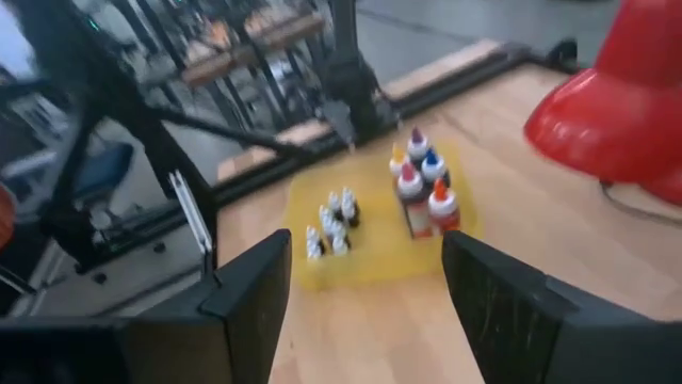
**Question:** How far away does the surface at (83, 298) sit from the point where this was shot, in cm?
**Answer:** 227.1 cm.

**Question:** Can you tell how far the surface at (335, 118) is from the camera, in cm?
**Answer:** 75.0 cm.

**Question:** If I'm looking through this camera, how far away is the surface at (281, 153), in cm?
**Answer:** 66.8 cm.

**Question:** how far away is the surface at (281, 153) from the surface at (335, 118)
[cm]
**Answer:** 15.5 cm.

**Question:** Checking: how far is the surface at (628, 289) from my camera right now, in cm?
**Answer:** 33.3 cm.

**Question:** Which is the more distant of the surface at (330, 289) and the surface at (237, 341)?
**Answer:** The surface at (330, 289).

